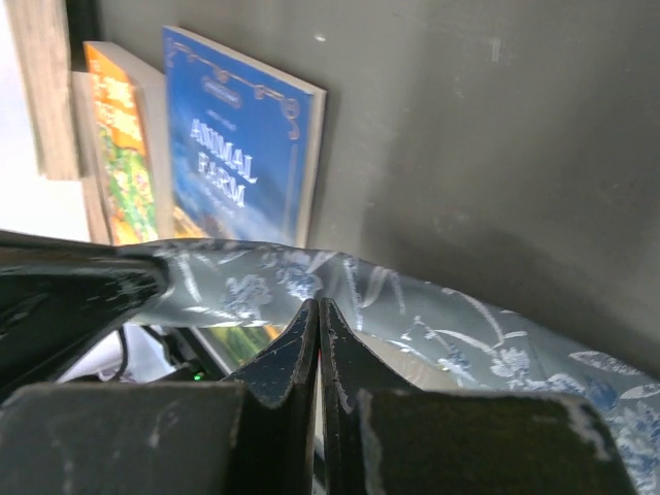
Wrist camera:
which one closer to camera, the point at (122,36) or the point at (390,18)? The point at (390,18).
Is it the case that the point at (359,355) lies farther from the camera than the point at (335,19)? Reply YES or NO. NO.
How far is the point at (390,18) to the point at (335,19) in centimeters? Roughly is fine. 3 centimeters.
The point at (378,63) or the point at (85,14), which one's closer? The point at (378,63).
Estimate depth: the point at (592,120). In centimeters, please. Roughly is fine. 10 centimeters.
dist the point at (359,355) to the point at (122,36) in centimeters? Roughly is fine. 34 centimeters.
